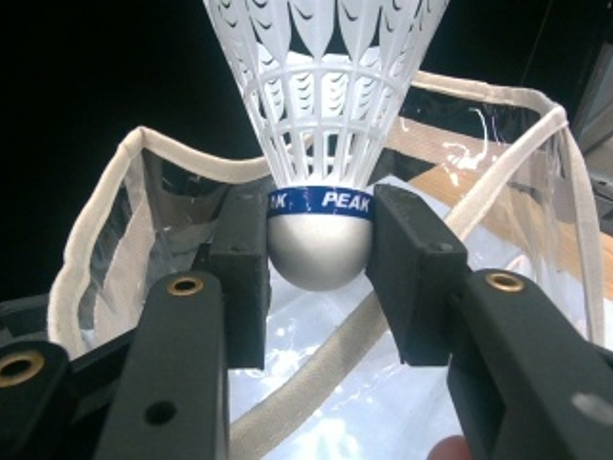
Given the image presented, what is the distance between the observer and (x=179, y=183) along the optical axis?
216 millimetres

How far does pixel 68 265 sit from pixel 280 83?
0.092m

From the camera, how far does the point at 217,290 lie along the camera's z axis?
71 millimetres

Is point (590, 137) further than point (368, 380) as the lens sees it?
Yes

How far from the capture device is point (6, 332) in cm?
23.7

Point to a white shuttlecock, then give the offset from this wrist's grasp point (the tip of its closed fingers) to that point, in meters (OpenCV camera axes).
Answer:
(320, 144), offset (-0.001, -0.027, -0.012)

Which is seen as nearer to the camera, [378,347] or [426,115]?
[426,115]

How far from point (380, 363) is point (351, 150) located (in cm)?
24.9

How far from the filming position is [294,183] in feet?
0.340

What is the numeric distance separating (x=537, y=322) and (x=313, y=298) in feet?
1.003

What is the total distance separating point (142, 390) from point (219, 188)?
15.8 cm

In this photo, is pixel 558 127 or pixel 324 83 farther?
pixel 558 127

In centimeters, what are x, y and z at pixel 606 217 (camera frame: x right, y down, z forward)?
(100.5, -4.2, 142.8)

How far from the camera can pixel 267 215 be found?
10.2 cm

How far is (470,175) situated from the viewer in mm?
303

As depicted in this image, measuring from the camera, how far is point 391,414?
11.29 inches

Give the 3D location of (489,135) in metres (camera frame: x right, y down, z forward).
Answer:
(0.128, -0.067, 0.296)

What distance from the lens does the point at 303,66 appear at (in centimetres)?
9.5
